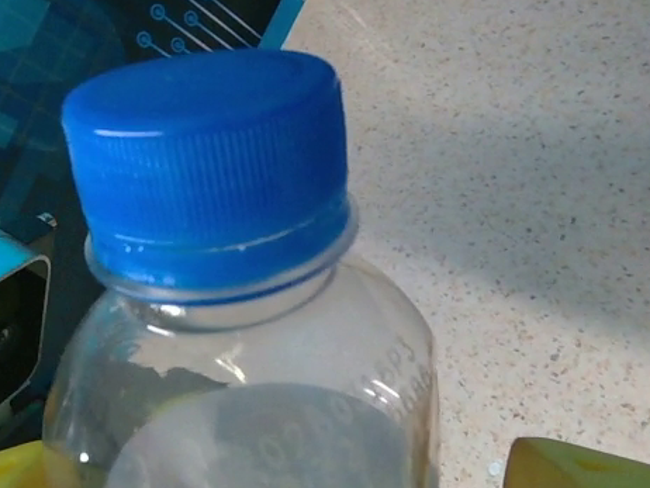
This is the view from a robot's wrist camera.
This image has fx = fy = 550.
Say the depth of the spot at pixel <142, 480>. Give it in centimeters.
about 6.9 cm
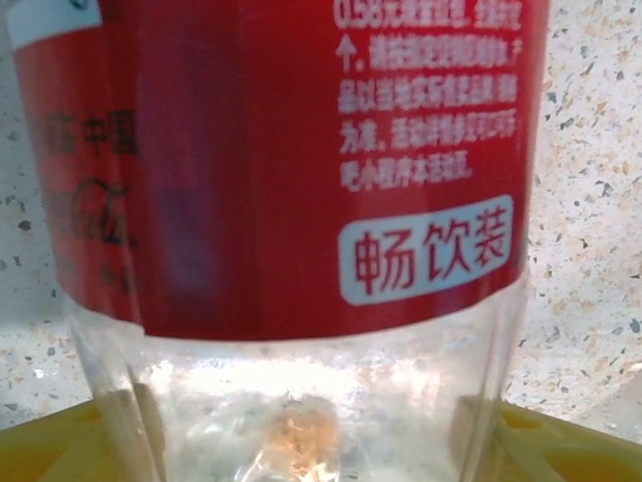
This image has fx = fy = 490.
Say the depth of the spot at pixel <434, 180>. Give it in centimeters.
about 6.4 cm
